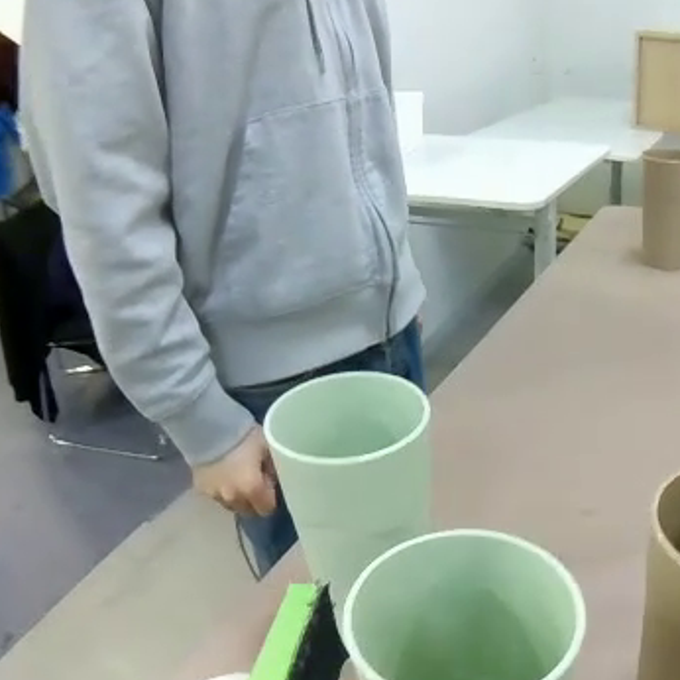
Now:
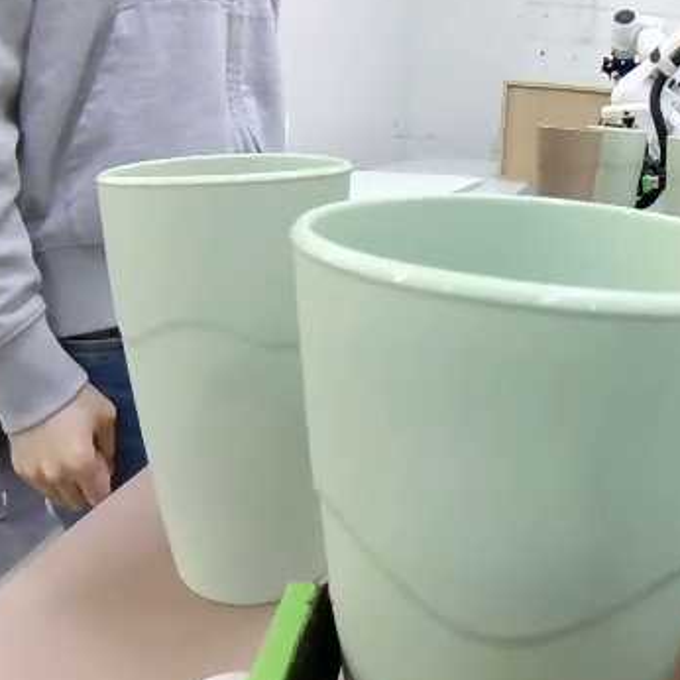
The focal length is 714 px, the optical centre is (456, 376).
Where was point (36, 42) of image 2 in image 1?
[178, 160]
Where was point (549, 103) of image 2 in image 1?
out of view
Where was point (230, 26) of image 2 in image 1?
[349, 115]
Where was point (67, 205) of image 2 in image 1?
[227, 288]
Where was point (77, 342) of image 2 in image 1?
[245, 391]
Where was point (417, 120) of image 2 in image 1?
[554, 57]
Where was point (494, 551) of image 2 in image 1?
out of view
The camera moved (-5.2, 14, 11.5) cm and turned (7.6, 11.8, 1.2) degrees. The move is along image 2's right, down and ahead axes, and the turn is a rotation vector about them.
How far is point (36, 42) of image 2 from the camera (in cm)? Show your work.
In image 1: (178, 160)
Lens distortion: too large to triangulate
Depth by eye: about 43.2 cm
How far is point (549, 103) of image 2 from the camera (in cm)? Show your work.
In image 1: out of view, so can't triangulate
Depth by eye: about 234.6 cm
